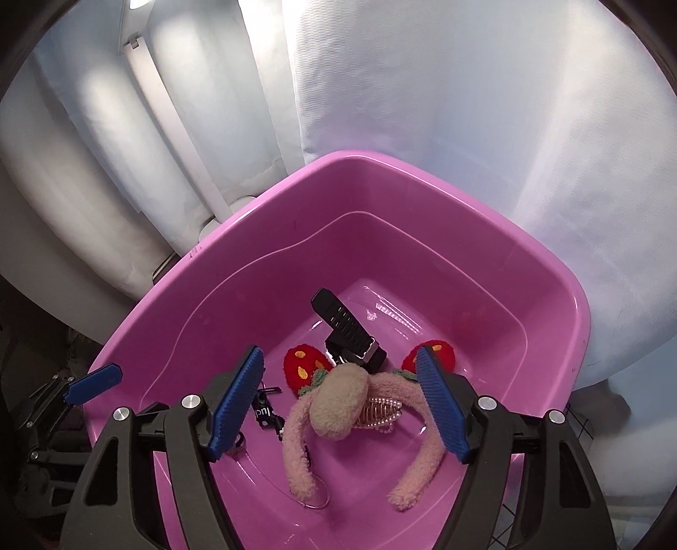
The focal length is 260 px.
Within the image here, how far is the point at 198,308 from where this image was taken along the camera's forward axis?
0.665 ft

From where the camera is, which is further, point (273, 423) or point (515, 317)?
point (273, 423)

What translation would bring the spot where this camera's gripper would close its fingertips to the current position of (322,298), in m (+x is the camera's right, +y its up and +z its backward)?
(-0.016, 0.028, -0.084)

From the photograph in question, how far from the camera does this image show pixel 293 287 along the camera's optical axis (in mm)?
280

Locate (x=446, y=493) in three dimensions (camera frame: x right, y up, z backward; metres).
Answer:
(0.067, -0.128, -0.115)

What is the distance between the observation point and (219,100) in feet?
0.90

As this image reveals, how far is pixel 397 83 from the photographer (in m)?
0.14

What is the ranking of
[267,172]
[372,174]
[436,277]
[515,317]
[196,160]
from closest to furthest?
1. [515,317]
2. [372,174]
3. [436,277]
4. [196,160]
5. [267,172]

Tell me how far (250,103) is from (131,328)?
0.36 m

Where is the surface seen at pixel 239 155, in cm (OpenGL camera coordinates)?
(-16.8, 22.2, -37.1)

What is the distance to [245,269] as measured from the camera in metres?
0.22

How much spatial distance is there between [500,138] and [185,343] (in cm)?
32.4

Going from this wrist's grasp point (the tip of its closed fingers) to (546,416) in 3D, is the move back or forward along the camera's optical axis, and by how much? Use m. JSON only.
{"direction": "back", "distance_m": 0.067}

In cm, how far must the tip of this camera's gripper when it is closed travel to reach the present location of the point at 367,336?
12.3

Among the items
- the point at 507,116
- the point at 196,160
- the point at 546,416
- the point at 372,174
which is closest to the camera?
the point at 546,416

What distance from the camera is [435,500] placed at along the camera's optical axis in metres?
0.12

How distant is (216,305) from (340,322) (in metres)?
0.11

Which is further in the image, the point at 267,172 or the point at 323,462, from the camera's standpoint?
the point at 267,172

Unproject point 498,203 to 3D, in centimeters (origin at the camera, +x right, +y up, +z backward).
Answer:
(13.6, 7.3, -18.6)

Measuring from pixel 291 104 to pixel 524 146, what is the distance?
0.27m

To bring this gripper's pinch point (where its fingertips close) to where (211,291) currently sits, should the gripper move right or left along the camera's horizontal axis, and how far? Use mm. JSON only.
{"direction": "left", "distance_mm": 111}

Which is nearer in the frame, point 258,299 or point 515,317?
point 515,317

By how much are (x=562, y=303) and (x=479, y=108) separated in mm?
158

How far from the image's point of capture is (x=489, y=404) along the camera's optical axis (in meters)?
0.07

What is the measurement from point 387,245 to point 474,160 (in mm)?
127

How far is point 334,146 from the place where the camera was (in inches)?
8.39

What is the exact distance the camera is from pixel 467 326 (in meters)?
0.25
